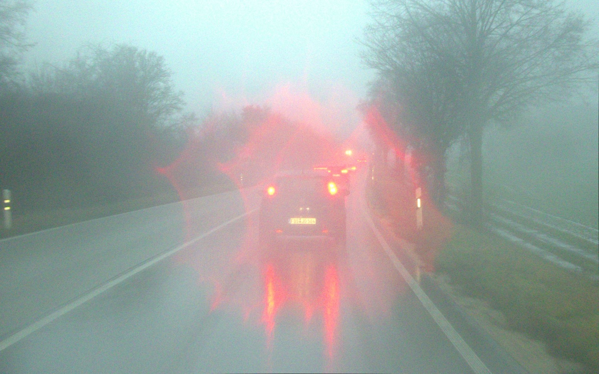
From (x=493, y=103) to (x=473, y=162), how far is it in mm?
2403

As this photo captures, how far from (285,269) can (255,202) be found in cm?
130

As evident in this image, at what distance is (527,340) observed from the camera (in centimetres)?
962

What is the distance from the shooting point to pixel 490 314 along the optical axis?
37.7 ft

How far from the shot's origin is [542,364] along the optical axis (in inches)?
342

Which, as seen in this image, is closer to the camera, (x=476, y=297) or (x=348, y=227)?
(x=476, y=297)

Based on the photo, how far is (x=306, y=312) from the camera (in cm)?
1898

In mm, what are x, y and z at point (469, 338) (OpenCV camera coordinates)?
(1511, 1356, 9373)

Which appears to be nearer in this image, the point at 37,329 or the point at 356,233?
the point at 37,329

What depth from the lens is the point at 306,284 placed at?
62.3ft

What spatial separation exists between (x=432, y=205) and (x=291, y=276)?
227 inches

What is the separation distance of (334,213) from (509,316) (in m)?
7.79

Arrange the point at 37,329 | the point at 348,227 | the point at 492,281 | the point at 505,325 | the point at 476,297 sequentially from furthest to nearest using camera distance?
the point at 348,227 > the point at 492,281 > the point at 476,297 > the point at 505,325 > the point at 37,329

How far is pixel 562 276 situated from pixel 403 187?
9.67 m

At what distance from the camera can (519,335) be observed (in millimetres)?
9957

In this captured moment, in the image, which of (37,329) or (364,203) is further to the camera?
(364,203)

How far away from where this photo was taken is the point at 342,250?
19.0 meters

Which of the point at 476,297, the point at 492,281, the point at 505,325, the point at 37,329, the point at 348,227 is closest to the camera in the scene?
the point at 37,329

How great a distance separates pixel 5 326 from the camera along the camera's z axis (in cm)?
1018

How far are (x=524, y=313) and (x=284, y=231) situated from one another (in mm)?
8114

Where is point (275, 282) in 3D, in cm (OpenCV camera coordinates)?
(-40, 175, 1904)

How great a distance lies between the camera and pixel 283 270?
19.1m

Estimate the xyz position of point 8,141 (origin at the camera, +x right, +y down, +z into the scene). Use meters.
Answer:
(-10.10, -1.47, 37.37)
